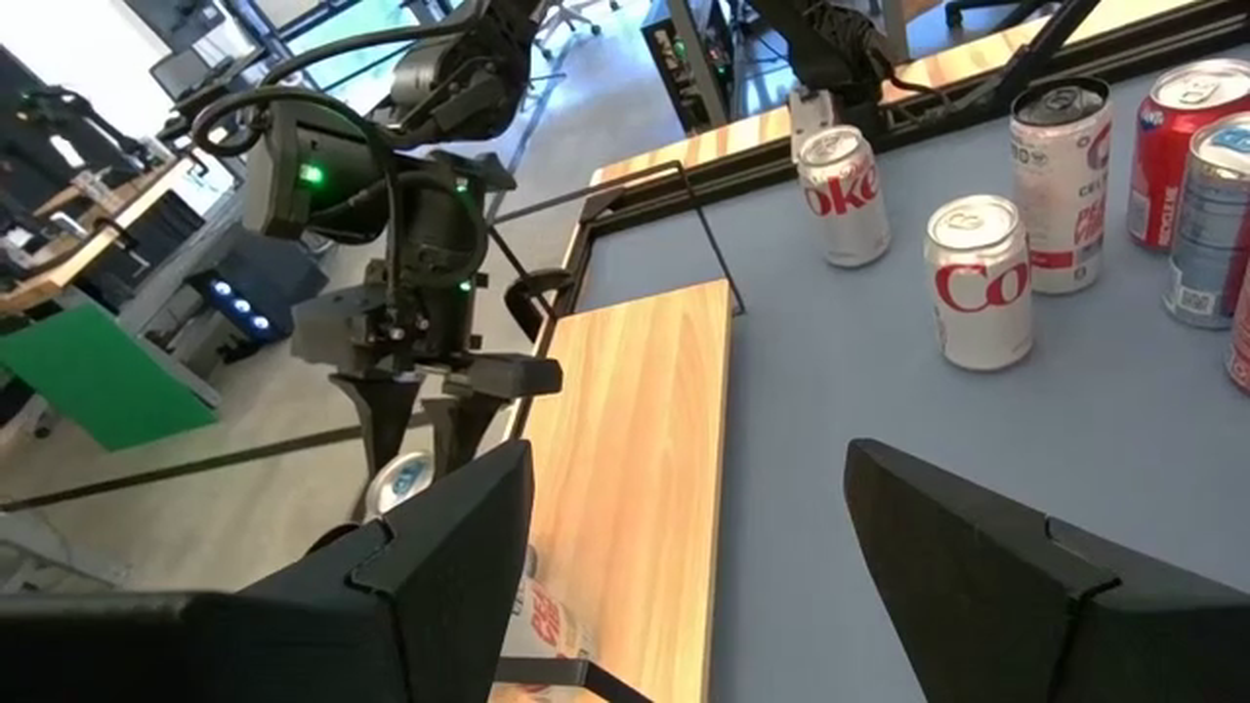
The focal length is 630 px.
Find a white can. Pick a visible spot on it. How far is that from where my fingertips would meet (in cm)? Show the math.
Where the fingertips would meet: pixel (689, 467), depth ~ 11.0 cm
White can: pixel (840, 184), depth ~ 56.2 cm
Forward = object depth - fingertip depth = 56.2 - 11.0 = 45.2 cm
Right of the fingertips ~ 17.7 cm
Down from the fingertips ~ -17.3 cm
Distance = sqrt(forward**2 + right**2 + down**2) = sqrt(45.2**2 + 17.7**2 + (-17.3)**2) = 51.5 cm
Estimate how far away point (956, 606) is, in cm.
7.6
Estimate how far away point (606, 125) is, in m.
3.20
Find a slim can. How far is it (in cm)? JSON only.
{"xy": [1213, 221], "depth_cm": 37.7}
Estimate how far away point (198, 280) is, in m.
2.59
